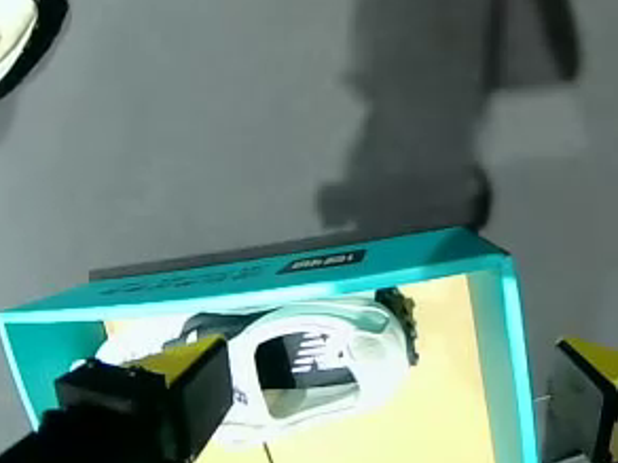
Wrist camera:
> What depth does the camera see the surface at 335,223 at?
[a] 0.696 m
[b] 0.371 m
b
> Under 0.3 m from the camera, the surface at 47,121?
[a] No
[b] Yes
a
